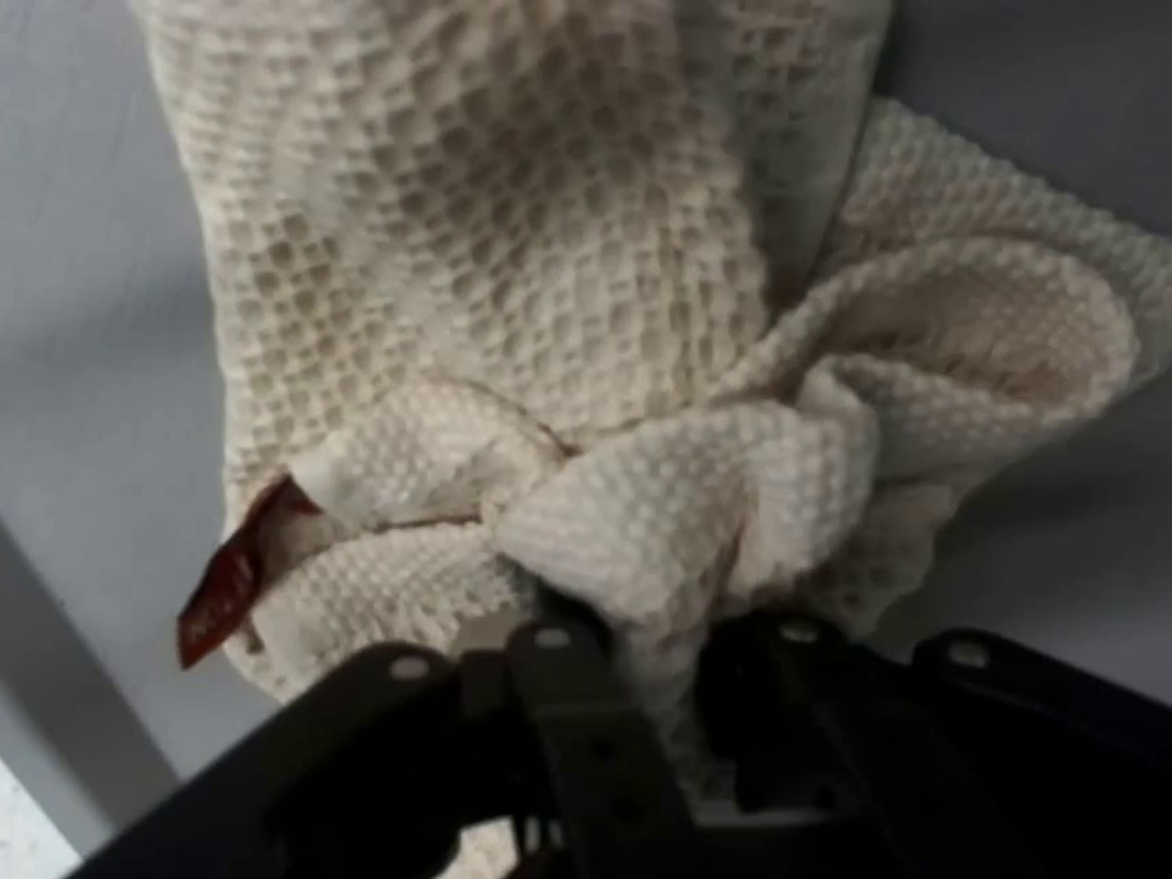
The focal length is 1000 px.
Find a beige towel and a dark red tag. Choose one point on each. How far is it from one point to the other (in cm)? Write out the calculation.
Beige towel: pixel (652, 346), depth ~ 13.7 cm
Dark red tag: pixel (236, 576), depth ~ 16.3 cm
Offset across the image ~ 7.1 cm
Depth offset = 16.3 - 13.7 = 2.6 cm
Straight-line distance = sqrt(offset across the image**2 + depth offset**2) = sqrt(7.1**2 + 2.6**2) = 7.6 cm
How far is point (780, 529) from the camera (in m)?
0.13
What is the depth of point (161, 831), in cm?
9.2
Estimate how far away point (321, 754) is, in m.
0.10
